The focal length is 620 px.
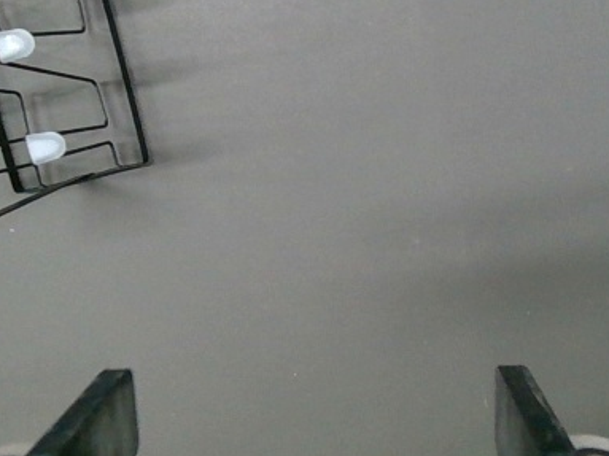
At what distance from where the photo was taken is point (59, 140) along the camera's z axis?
0.439m

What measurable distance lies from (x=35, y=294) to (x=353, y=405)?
0.340m

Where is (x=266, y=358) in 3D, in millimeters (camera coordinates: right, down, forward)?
(-37, 130, 640)

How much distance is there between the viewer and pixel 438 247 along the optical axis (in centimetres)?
58.9

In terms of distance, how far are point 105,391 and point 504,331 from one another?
525 mm

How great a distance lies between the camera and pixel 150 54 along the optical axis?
1.861ft

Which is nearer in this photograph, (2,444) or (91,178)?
(91,178)

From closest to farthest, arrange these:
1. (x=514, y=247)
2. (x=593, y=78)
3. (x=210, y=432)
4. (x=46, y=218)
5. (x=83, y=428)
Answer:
1. (x=83, y=428)
2. (x=593, y=78)
3. (x=514, y=247)
4. (x=46, y=218)
5. (x=210, y=432)

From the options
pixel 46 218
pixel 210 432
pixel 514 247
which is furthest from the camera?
pixel 210 432

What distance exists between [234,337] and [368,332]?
0.134 meters

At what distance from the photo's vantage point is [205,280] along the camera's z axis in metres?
0.623

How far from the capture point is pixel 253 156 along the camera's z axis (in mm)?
583

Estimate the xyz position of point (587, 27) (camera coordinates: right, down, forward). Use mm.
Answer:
(253, -179, 518)

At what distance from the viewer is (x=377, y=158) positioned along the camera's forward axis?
571 millimetres

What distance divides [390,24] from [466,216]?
0.193 metres

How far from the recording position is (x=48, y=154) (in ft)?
1.443

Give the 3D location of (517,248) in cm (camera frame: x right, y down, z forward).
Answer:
(20.5, 2.0, 58.1)

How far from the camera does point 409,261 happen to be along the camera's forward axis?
596 mm

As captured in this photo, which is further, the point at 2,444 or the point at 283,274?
the point at 2,444

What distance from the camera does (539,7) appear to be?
51.7cm

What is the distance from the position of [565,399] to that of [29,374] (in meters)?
0.549

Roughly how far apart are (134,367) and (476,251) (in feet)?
1.198
